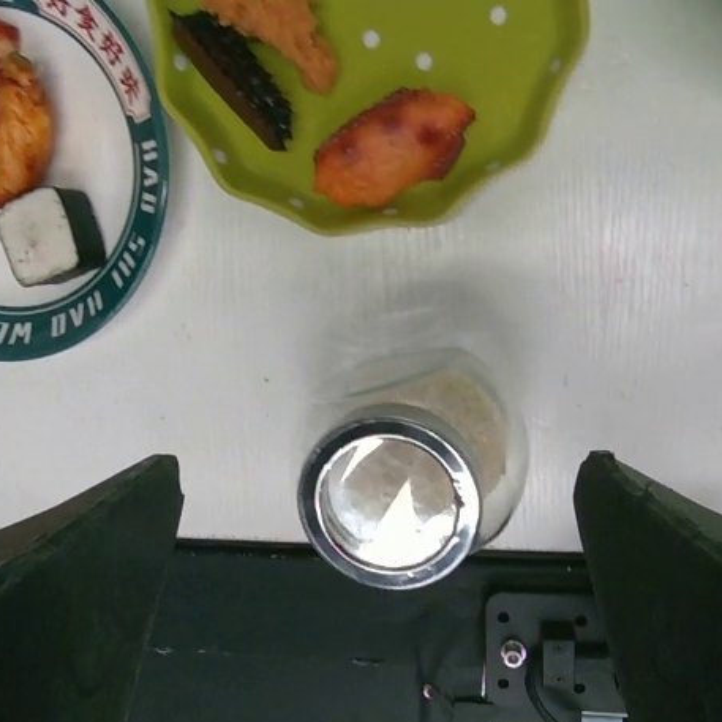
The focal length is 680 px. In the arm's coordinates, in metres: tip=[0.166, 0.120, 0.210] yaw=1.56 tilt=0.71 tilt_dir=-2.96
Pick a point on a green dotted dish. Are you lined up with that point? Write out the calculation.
Green dotted dish: pixel (511, 79)
Where the gripper would land, going straight down: (446, 349)
Offset right in the image ≈ 0.029 m
Offset up in the image ≈ 0.122 m
Image right, in the arm's axes = (cos(yaw), sin(yaw)) = (cos(1.56), sin(1.56)) = (0.011, 1.000)
Image up, in the arm's axes = (-sin(yaw), cos(yaw)) = (-1.000, 0.011)
Move = offset right × image right + offset up × image up = 0.029 × (0.011, 1.000) + 0.122 × (-1.000, 0.011) = (-0.122, 0.030) m
Target = tip + move = (0.166, 0.120) + (-0.122, 0.030) = (0.044, 0.150) m
Length of the move = √((-0.122)² + 0.030²) = 0.126 m
Lined up (within 0.02 m)? 0.126 ≥ 0.02, so no
